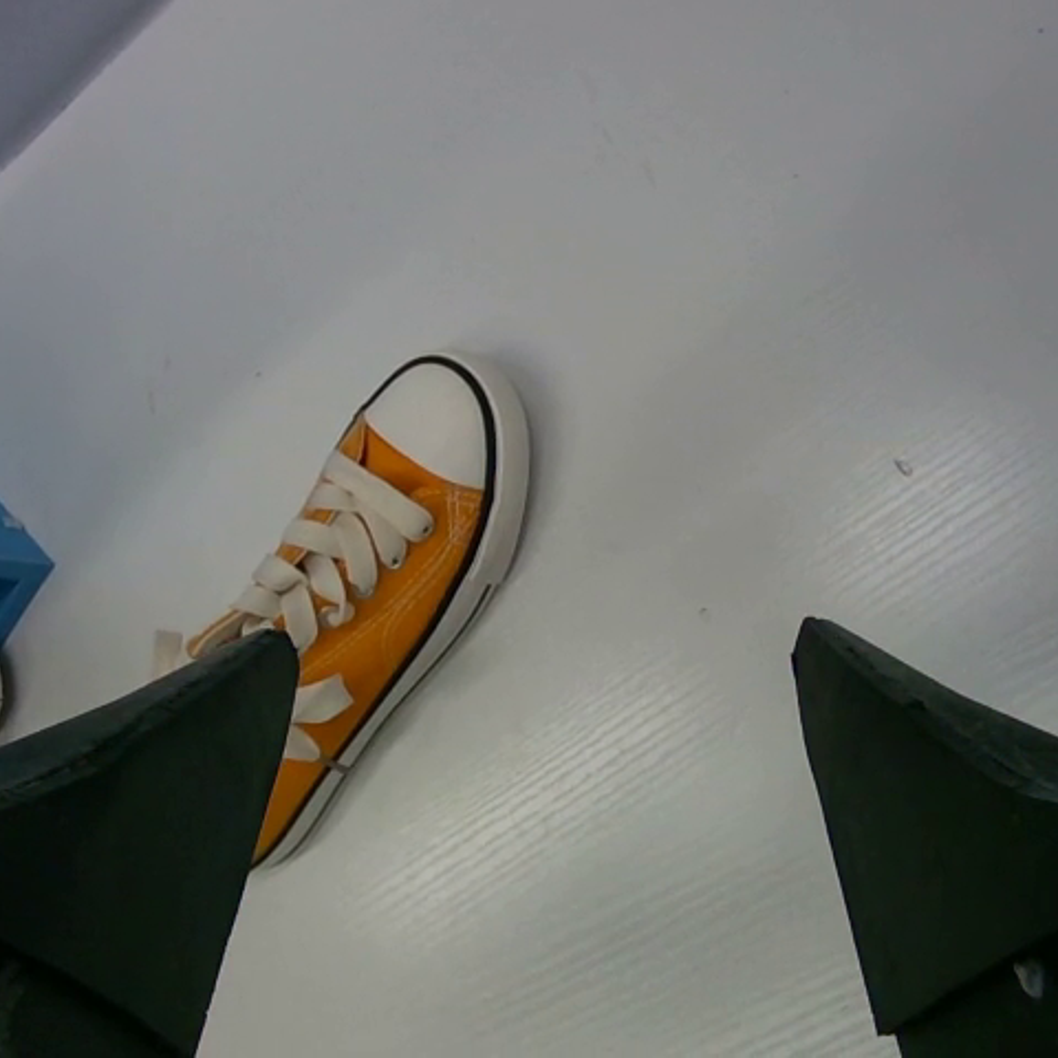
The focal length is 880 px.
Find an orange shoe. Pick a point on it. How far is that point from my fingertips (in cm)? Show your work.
Where the fingertips would meet: pixel (542, 648), depth ≈ 14.9 cm
Orange shoe: pixel (395, 552), depth ≈ 33.4 cm
Ahead = object depth - fingertip depth = 33.4 - 14.9 = 18.5 cm
Right of the fingertips ≈ -6.3 cm
Down from the fingertips ≈ -1.3 cm
Distance = √(ahead² + right² + down²) = √(18.5² + (-6.3)² + (-1.3)²) = 19.6 cm
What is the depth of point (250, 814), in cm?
12.9
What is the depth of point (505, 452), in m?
0.34
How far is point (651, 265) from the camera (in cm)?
36.4
